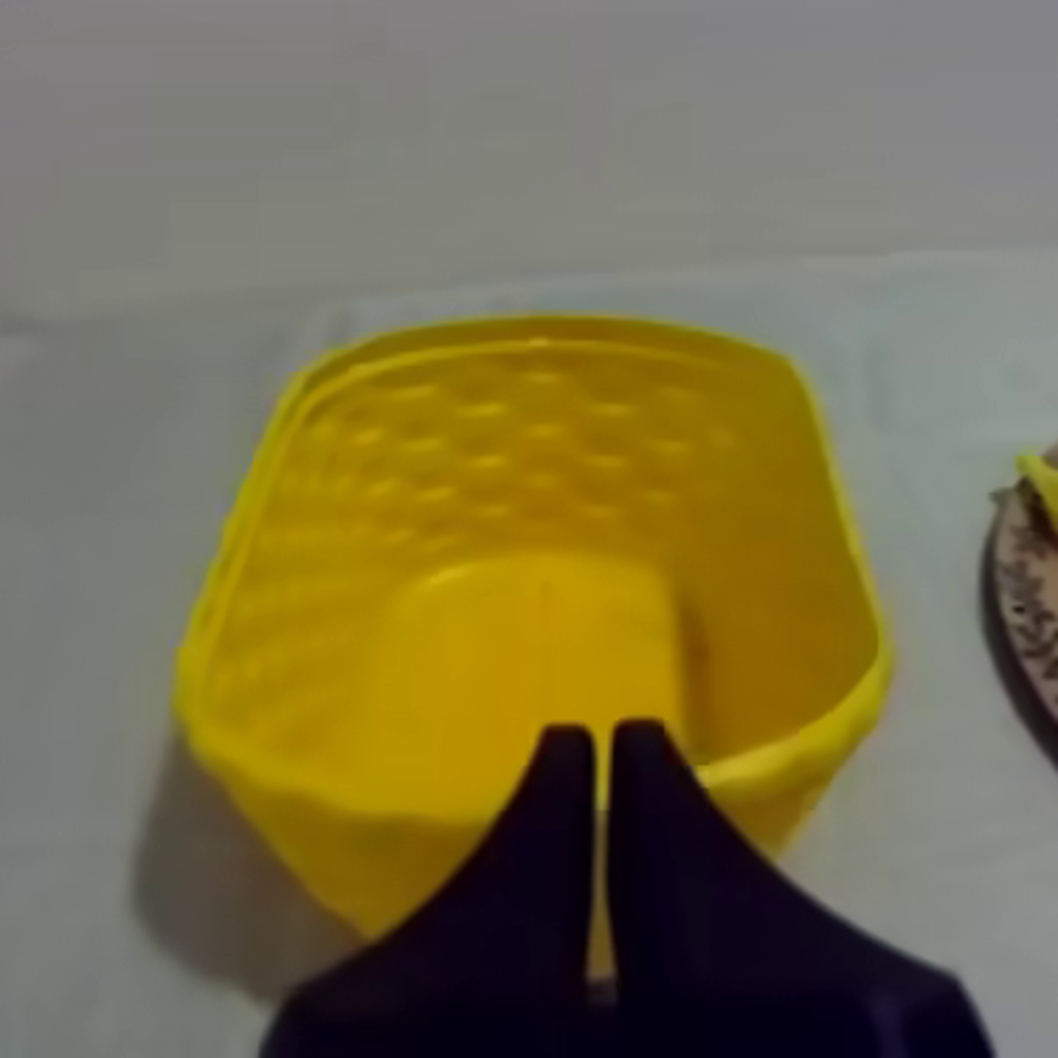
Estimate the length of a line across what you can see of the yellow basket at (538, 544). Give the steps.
Physical span ~ 19.5 cm
Opposite edges: (179, 678), (854, 535)
Apparent span = sqrt((854 - 179)**2 + (678 - 535)**2) = 690 px
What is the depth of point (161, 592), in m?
0.47
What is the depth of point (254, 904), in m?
0.35
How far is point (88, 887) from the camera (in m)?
0.35
